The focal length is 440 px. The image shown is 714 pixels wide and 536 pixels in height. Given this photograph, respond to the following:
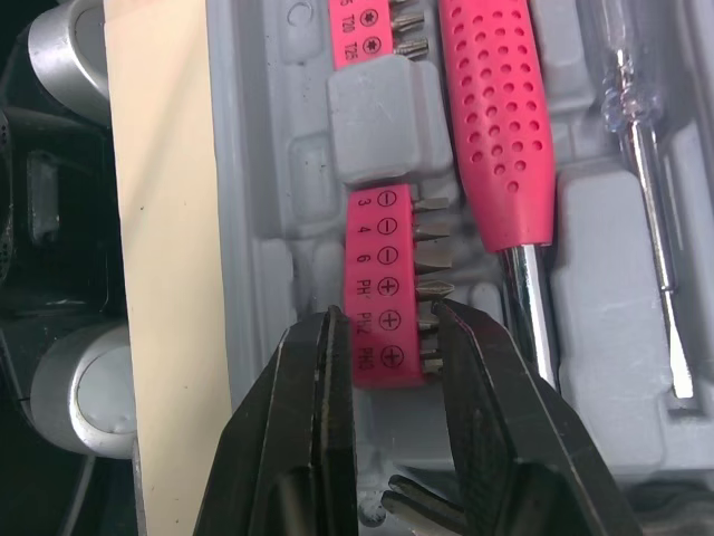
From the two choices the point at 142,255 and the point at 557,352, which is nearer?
the point at 557,352

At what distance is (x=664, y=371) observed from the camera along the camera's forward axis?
0.296 feet

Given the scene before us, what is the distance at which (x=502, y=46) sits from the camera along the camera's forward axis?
0.100 m

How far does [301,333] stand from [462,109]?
6.5 centimetres

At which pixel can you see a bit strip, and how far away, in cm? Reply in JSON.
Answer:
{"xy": [384, 290], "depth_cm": 9.6}

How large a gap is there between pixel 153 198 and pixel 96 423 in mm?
181

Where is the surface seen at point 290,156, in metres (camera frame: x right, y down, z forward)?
(-0.019, -0.032, 0.125)

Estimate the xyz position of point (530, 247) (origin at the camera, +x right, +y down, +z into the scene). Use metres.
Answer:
(0.039, -0.005, 0.098)

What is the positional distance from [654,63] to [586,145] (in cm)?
2.2

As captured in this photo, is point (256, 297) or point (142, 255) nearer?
point (256, 297)

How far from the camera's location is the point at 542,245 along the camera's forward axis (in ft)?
0.327

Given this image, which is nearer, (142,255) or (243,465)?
(243,465)

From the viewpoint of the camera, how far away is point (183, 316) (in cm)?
14.1

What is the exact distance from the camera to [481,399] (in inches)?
2.62

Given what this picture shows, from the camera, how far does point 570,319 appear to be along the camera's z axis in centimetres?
9.5

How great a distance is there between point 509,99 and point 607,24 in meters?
0.032

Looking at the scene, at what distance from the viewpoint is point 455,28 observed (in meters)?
0.105

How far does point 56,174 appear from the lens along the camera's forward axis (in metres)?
0.258
